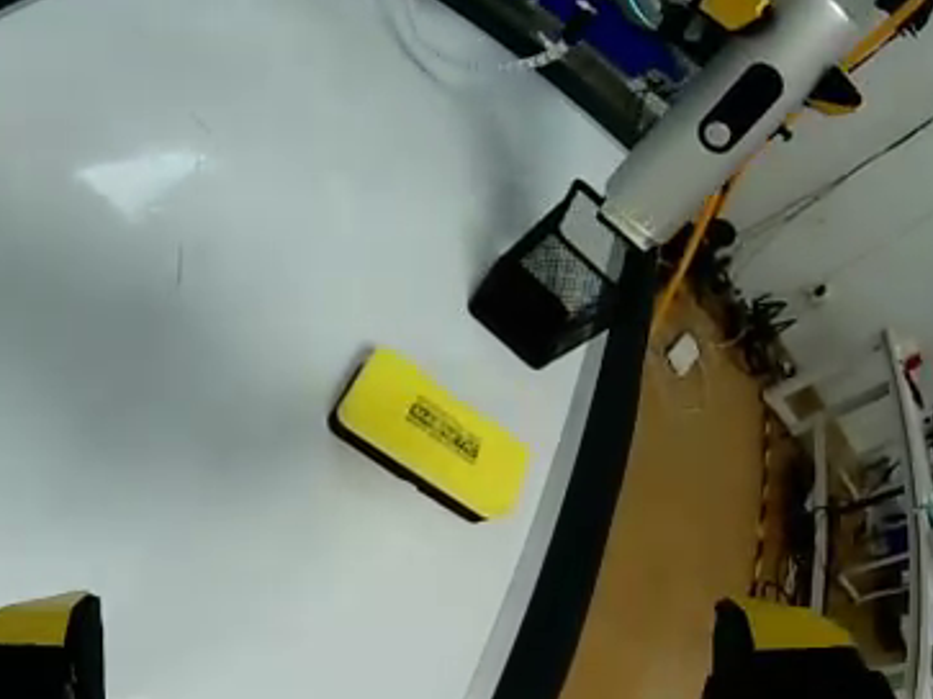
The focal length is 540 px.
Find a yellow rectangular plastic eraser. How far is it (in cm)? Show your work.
Location: (399, 417)
Edge pixels: (353, 384), (517, 493)
Size in the image = √((517 − 353)² + (493 − 384)²) = 197 px
Actual size ≈ 11.1 cm
Distance = focal length × actual size ÷ size in the image = 540 × 11.1 ÷ 197 = 30.4 cm
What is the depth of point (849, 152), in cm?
168.1
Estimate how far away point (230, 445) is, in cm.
25.8
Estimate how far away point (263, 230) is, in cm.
32.0
